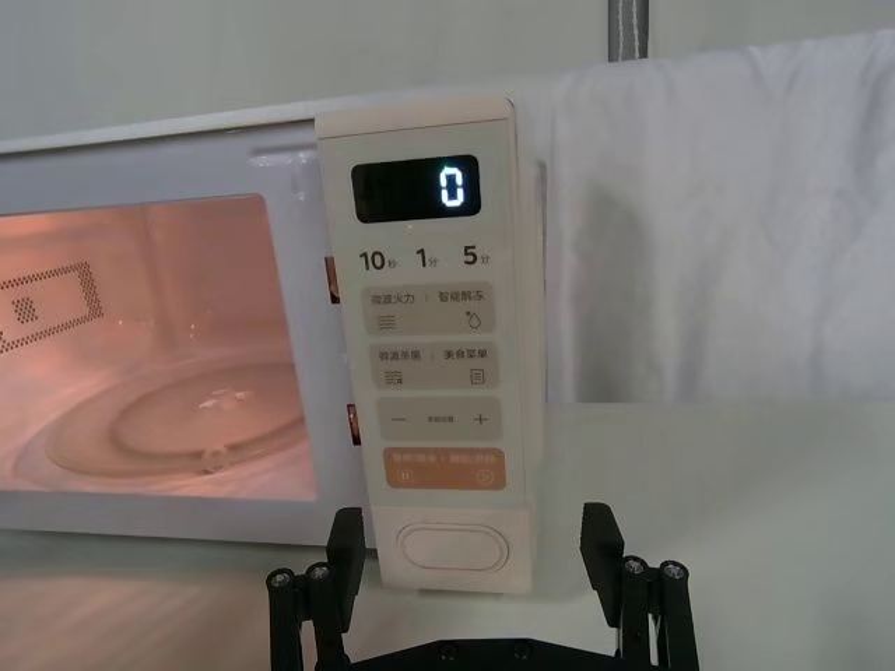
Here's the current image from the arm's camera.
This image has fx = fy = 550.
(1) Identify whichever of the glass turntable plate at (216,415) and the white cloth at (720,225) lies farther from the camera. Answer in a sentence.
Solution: Of the two, the glass turntable plate at (216,415) and the white cloth at (720,225), the farther is the white cloth.
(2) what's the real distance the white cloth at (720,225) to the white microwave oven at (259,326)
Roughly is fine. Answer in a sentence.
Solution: The Euclidean distance from the white cloth at (720,225) to the white microwave oven at (259,326) measures 48 cm.
